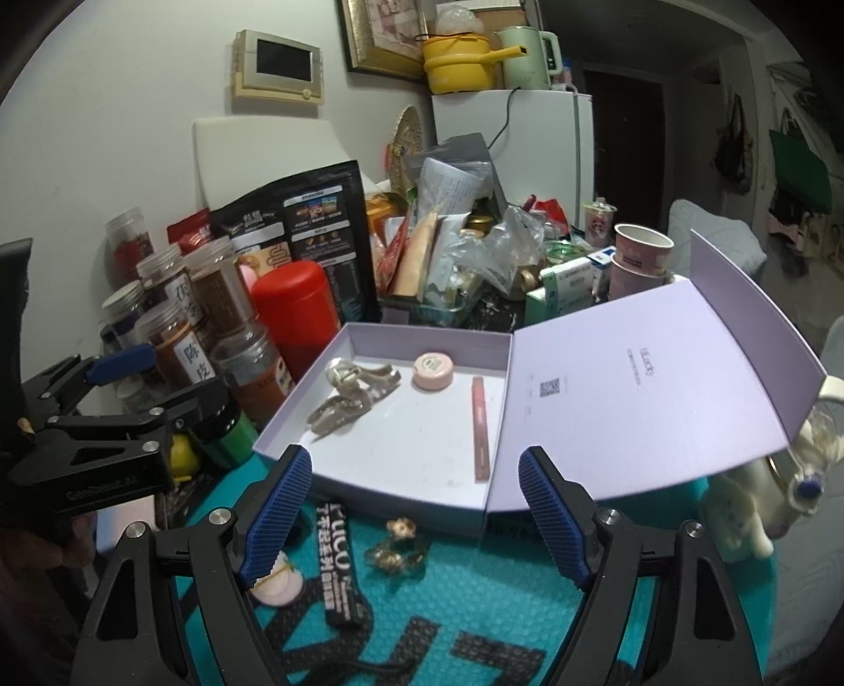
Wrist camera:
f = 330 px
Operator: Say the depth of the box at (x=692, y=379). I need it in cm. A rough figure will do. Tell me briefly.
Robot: 18cm from the camera.
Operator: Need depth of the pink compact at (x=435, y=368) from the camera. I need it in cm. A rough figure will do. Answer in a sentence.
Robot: I'd estimate 39cm.
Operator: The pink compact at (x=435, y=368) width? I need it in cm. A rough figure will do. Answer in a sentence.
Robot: My estimate is 5cm.
